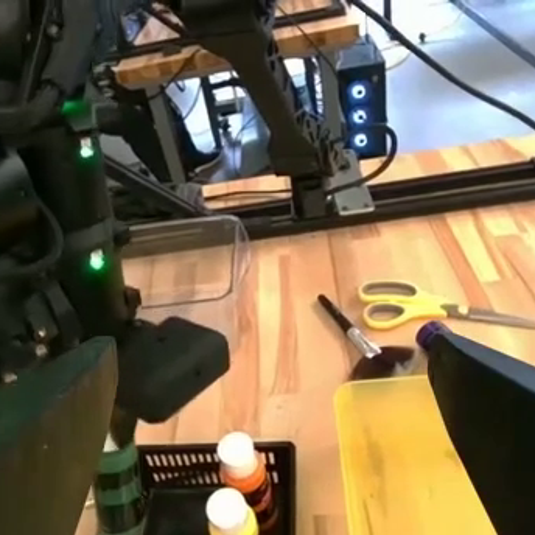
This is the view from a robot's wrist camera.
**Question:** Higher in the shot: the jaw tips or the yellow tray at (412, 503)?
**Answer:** The jaw tips

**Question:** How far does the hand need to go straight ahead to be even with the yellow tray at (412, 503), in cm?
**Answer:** Roughly 23.1 centimeters

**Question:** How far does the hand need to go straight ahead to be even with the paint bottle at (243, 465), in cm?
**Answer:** Roughly 20.3 centimeters

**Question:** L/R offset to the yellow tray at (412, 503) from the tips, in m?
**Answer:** 0.133 meters right

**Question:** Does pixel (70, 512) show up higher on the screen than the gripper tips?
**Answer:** No

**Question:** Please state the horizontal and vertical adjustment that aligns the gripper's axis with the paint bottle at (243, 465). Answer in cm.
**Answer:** 0.8 centimeters left, then 20.4 centimeters down

